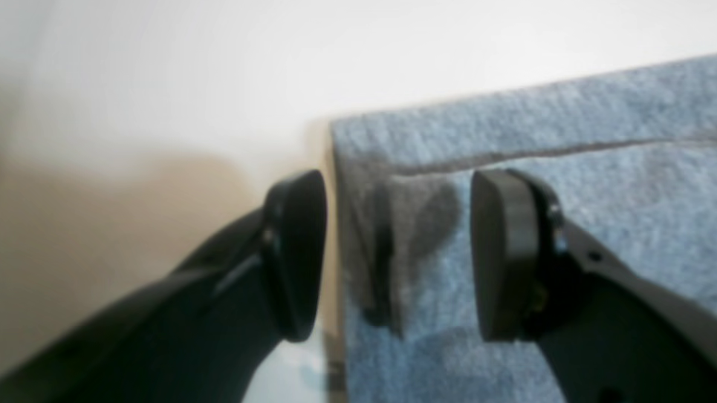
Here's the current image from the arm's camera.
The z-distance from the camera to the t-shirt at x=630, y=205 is 142 mm.
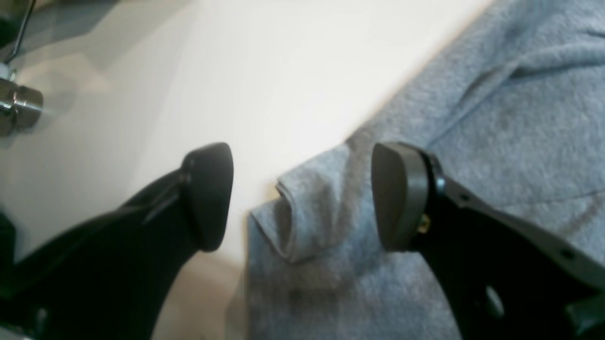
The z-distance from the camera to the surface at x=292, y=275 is 214 mm.
